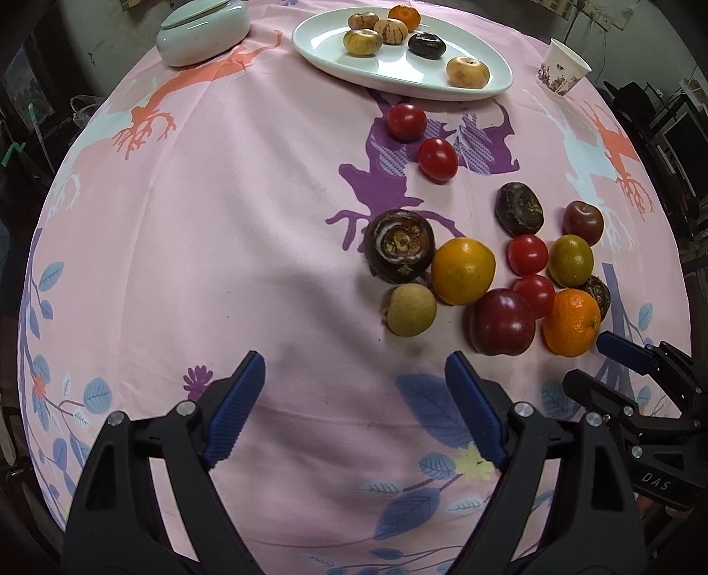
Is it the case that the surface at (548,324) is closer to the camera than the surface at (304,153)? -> Yes.
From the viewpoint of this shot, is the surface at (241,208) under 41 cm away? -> Yes.
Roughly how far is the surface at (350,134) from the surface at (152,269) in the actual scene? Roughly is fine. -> 18 cm.
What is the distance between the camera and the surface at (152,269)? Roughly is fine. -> 15 cm.
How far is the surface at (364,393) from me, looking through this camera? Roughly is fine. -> 14 cm.
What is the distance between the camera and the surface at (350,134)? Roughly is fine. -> 19 cm.
